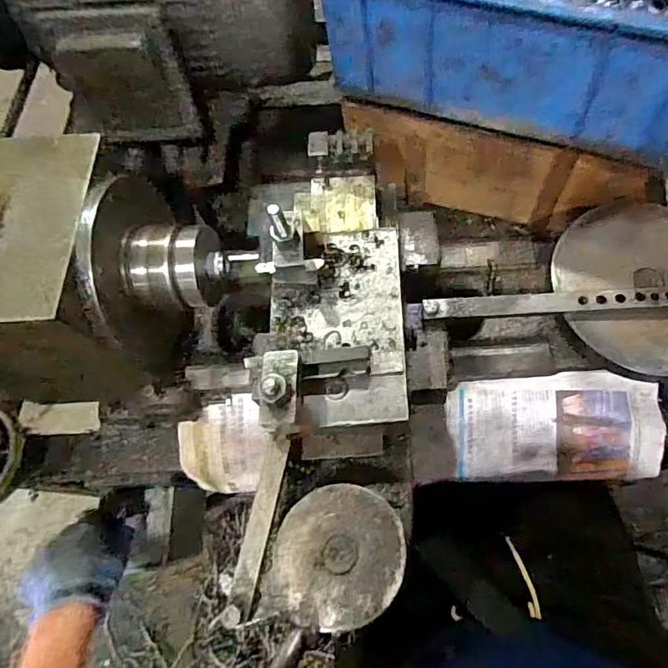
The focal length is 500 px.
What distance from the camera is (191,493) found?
0.67 meters

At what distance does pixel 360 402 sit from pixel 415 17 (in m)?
0.35

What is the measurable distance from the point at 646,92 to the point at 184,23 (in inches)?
18.64

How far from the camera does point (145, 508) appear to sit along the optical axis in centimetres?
65.9

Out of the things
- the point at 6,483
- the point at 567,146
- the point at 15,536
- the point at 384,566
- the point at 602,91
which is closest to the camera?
the point at 384,566

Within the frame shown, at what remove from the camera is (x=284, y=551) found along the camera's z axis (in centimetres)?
39.9

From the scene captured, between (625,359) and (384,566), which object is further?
(625,359)

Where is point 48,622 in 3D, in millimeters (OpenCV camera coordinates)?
(-244, 253, 499)

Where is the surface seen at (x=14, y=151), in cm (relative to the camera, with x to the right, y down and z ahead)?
(-23.2, -13.8, 41.1)

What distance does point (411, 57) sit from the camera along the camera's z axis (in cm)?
47.7

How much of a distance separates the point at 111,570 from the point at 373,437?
333mm

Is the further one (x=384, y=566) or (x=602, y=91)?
(x=602, y=91)

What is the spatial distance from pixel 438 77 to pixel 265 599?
19.23 inches

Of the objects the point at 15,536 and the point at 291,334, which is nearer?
the point at 291,334

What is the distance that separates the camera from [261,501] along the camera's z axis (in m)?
0.41

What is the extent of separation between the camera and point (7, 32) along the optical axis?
631 millimetres

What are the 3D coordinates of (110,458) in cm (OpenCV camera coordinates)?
(-25.0, 14.3, 63.6)

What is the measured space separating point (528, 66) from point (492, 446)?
387 millimetres

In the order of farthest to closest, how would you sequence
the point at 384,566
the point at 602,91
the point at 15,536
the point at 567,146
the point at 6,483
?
the point at 15,536, the point at 6,483, the point at 567,146, the point at 602,91, the point at 384,566

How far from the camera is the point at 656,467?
518 mm

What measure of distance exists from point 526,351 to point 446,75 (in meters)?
0.28

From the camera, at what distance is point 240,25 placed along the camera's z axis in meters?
0.55

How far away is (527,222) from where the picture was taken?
0.63 m
